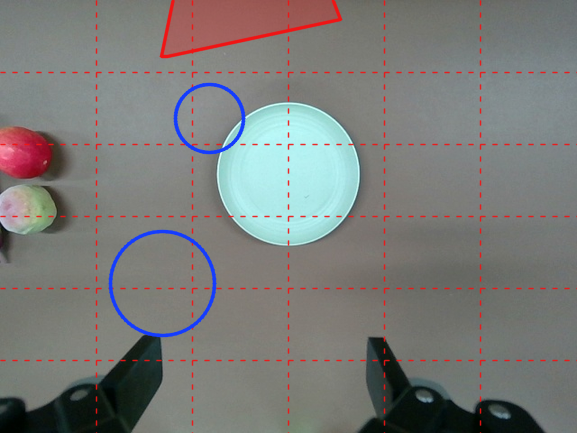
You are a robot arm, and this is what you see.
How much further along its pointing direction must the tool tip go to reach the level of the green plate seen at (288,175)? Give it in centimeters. 41.9
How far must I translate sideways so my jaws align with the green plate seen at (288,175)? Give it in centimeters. 1.2 to the right
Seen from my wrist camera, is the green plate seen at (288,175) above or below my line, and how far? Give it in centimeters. 8.1 up
